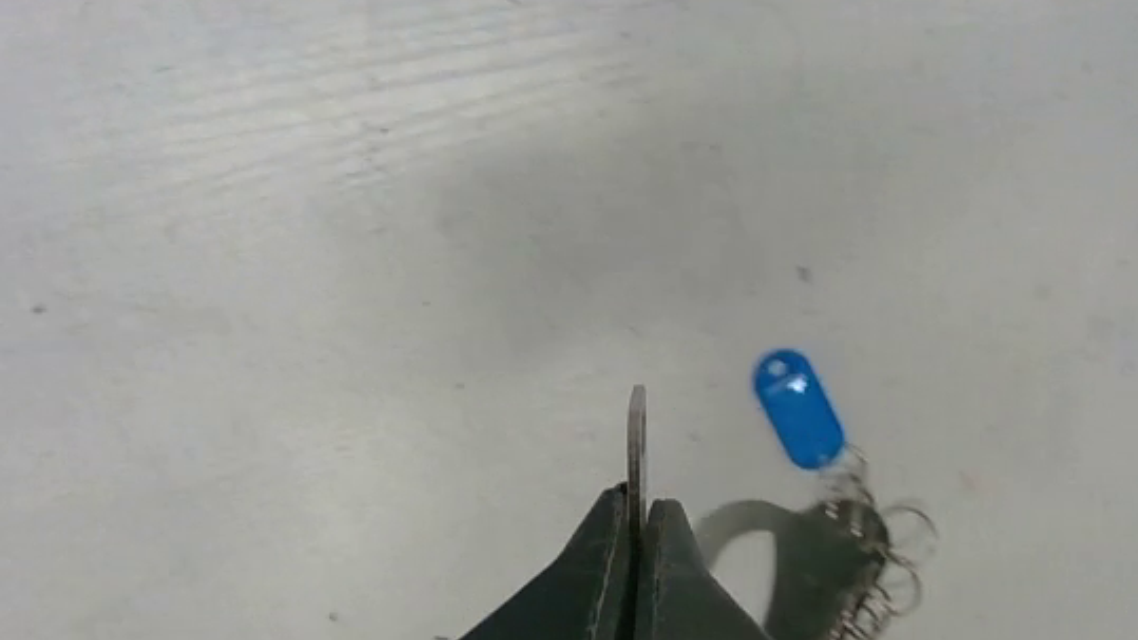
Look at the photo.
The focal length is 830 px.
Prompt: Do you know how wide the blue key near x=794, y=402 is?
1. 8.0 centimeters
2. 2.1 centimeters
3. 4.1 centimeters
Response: 2.

